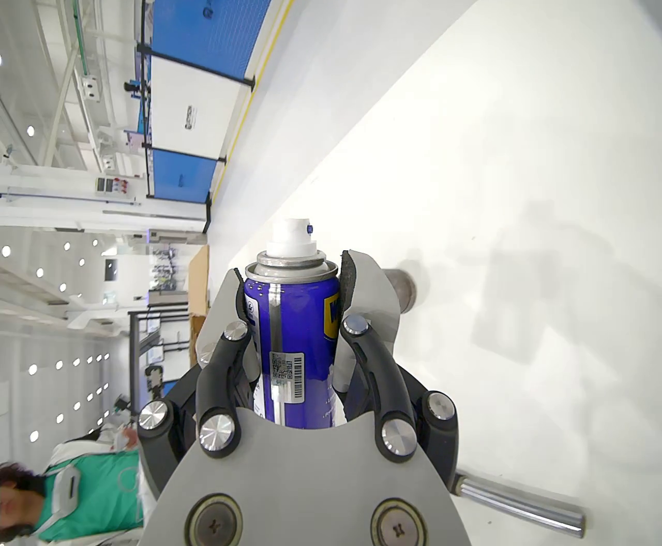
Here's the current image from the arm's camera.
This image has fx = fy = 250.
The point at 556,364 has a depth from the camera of 16.0 cm.
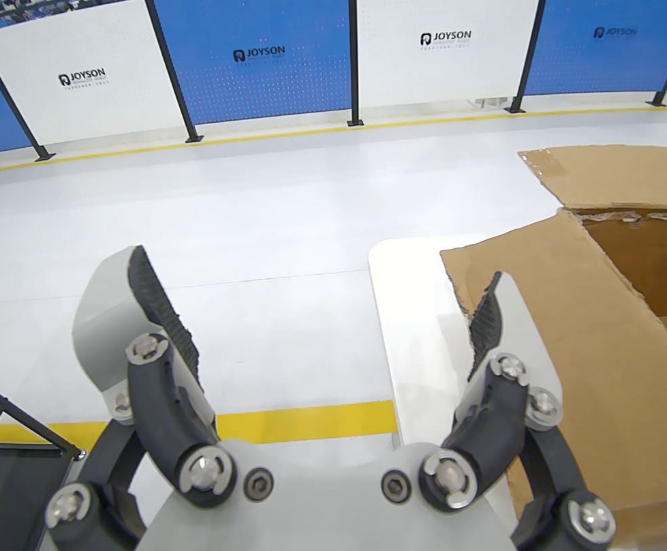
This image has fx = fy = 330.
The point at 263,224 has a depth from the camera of 169.2 cm.
